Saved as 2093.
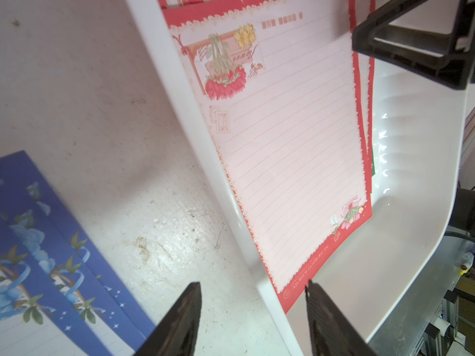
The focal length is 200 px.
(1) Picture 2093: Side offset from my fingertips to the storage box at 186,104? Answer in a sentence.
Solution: It comes to 2.2cm to the left.
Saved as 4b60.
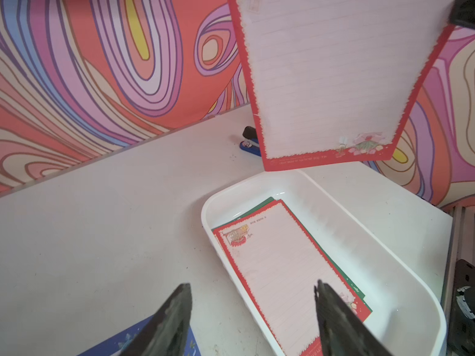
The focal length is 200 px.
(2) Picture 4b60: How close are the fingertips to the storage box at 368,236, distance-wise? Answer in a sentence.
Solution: The storage box at 368,236 is 34.1cm away.
